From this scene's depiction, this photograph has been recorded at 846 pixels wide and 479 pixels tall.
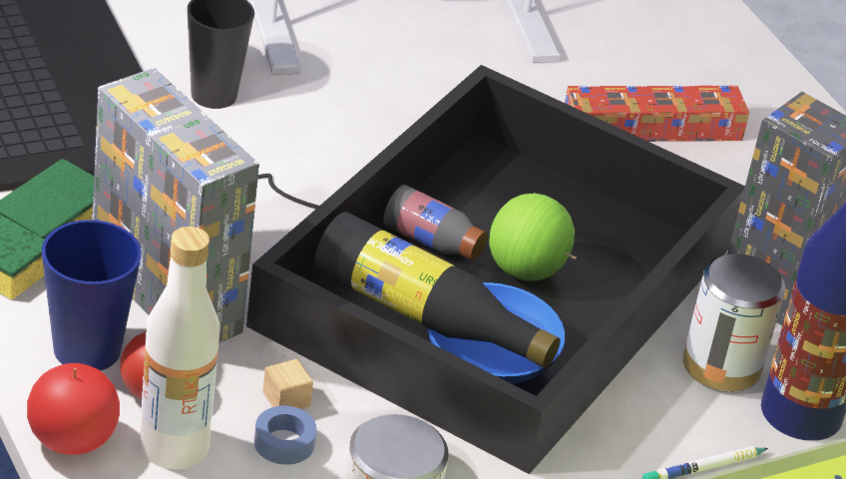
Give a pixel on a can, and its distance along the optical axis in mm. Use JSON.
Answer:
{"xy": [733, 322], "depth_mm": 2200}

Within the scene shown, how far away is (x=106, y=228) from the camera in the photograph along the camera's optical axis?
2.16m

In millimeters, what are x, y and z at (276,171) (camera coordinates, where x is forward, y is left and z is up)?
(2427, 144, 67)

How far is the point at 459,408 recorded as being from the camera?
215.0 centimetres

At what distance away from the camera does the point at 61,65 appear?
249.8 cm

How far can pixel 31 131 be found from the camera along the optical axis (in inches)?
94.82

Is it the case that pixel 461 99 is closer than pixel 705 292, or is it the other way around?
pixel 705 292

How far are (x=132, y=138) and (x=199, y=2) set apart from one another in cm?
34.3

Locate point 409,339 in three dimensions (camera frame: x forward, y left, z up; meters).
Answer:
(2.148, 0.012, -0.087)

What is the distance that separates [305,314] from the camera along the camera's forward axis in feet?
7.21

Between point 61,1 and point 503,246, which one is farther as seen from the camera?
point 61,1

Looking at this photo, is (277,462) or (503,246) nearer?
(277,462)

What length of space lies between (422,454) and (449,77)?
600mm

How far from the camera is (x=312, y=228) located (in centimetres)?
224.9

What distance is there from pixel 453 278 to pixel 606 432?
0.19 m

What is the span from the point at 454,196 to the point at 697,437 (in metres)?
0.38

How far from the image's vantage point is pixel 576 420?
7.226ft

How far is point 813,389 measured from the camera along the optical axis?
2182 mm
